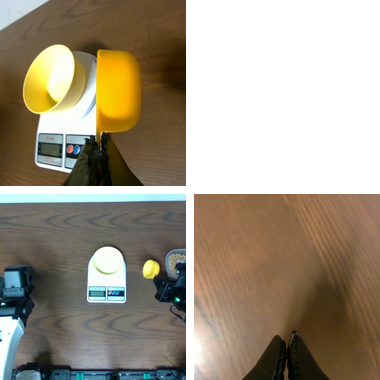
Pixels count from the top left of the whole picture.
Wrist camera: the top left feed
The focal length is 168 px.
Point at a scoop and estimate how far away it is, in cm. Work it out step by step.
Location: (119, 90)
Edges: (118, 50), (118, 131)
Span in pixels = 131 − 50 = 81 px
True span ≈ 5.2 cm
Distance = focal length × true span ÷ span in pixels = 168 × 5.2 ÷ 81 = 10.8 cm
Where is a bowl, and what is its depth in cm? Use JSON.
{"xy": [52, 77], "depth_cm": 32.2}
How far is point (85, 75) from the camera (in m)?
0.28
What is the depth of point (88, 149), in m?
0.08
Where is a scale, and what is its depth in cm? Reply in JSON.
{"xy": [60, 147], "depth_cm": 29.6}
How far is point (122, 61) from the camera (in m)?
0.10
